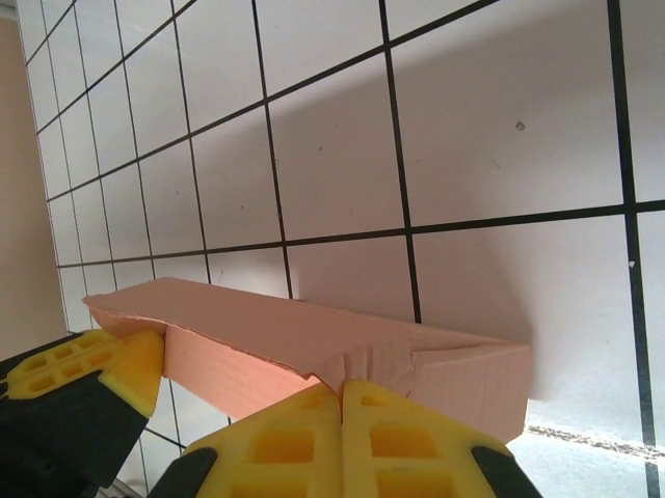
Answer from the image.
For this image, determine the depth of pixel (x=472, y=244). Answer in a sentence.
The camera is 20.3 cm from pixel (x=472, y=244).

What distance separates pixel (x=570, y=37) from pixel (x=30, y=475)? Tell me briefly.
Best guess: 28.4 cm.

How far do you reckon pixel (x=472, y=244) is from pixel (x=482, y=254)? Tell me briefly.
About 0.7 cm, straight-line.

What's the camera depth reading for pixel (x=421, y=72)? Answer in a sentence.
I'd estimate 20.9 cm.

